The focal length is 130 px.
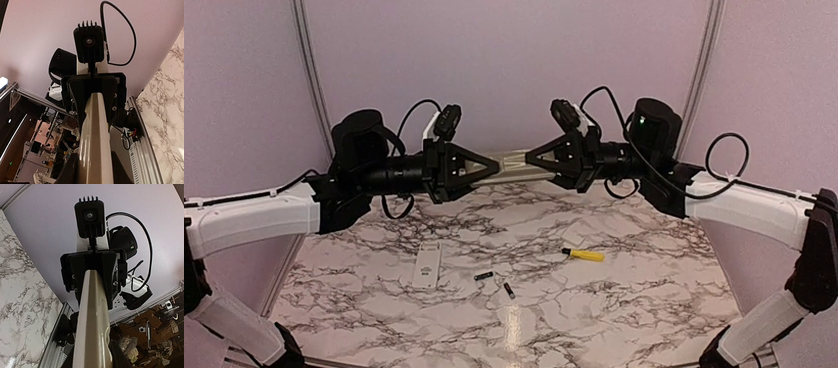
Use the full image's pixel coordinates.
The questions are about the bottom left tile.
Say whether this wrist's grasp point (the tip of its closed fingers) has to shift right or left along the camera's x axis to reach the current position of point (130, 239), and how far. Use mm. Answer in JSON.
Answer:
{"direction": "right", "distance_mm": 76}

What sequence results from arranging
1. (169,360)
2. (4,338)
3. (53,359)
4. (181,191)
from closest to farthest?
(4,338), (53,359), (181,191), (169,360)

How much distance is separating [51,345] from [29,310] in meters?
0.175

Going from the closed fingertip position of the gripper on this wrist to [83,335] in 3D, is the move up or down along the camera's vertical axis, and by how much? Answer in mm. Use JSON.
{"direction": "up", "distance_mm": 22}

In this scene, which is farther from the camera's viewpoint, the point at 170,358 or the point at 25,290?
the point at 170,358

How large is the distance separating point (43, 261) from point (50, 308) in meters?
0.274

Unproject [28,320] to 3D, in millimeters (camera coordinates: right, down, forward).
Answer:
(-249, 170, 442)

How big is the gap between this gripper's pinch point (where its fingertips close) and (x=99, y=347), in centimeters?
3.6

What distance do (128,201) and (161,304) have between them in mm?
662

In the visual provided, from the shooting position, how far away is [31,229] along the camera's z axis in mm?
653

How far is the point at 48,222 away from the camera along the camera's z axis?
0.643m

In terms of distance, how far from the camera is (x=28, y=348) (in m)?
0.362

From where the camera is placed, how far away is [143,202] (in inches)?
23.10

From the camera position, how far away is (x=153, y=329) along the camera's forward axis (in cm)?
239.5

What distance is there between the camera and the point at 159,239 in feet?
2.124

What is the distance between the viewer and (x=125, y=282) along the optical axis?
0.212 m

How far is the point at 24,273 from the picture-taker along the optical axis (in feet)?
1.843

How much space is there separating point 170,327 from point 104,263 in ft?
10.212

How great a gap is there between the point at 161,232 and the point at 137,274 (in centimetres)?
28.1

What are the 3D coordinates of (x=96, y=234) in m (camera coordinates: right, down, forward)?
(0.006, -0.054, 0.165)

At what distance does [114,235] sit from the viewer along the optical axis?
26.4cm

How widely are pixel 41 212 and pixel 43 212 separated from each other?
0.012 metres

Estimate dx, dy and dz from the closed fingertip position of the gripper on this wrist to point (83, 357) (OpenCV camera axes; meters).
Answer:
(-0.007, -0.016, -0.038)

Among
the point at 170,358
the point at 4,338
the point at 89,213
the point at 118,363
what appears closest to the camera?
the point at 118,363

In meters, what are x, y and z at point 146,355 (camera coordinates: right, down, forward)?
(1.353, 1.971, 2.583)

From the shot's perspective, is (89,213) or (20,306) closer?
(89,213)

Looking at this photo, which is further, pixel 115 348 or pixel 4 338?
pixel 4 338
